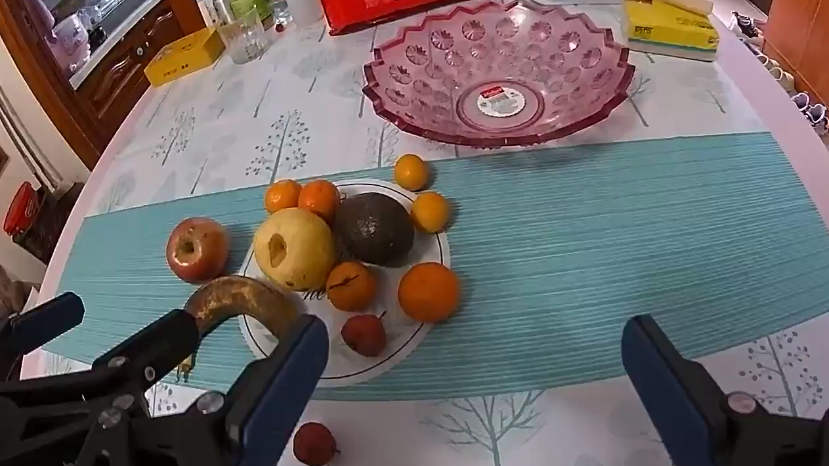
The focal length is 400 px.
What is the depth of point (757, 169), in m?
0.358
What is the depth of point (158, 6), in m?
1.277
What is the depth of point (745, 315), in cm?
26.8
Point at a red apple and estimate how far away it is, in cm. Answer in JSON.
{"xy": [197, 245], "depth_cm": 30.3}
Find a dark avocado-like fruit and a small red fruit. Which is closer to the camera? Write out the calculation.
Dark avocado-like fruit: pixel (373, 224), depth ≈ 30.4 cm
Small red fruit: pixel (314, 446), depth ≈ 22.0 cm
Comparison: 22.0 < 30.4
Answer: small red fruit
